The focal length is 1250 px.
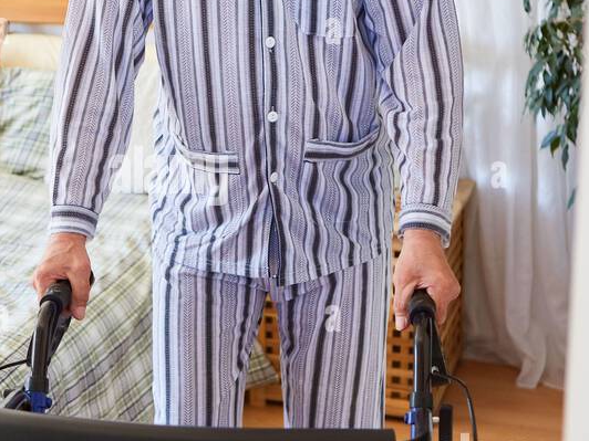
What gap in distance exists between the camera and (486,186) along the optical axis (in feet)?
11.5

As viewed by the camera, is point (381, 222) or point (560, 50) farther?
point (560, 50)

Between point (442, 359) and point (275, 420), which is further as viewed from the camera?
point (275, 420)

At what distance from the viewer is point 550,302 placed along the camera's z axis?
11.4ft

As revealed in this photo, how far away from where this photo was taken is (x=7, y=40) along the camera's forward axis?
3.72m

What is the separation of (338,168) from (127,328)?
1.11 m

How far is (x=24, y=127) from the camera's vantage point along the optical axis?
139 inches

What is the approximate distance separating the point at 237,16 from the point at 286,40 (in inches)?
3.0

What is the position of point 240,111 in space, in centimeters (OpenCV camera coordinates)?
(-8, -16, 177)

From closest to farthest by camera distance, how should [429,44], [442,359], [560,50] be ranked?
1. [442,359]
2. [429,44]
3. [560,50]

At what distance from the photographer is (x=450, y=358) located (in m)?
3.45

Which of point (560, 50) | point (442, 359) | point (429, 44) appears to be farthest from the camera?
point (560, 50)

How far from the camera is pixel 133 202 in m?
3.35

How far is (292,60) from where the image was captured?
1754mm

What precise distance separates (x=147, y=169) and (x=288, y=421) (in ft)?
5.40

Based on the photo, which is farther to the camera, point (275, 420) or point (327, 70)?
point (275, 420)

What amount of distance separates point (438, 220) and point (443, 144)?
0.12m

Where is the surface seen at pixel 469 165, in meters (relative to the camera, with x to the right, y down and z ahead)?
(0.48, -0.15, 3.54)

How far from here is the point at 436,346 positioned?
1391 mm

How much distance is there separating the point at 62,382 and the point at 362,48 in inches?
40.1

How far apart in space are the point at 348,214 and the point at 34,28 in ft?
7.38

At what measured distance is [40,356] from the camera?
1.36 m

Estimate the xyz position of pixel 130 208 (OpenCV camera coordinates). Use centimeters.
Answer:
(-44, -3, 330)
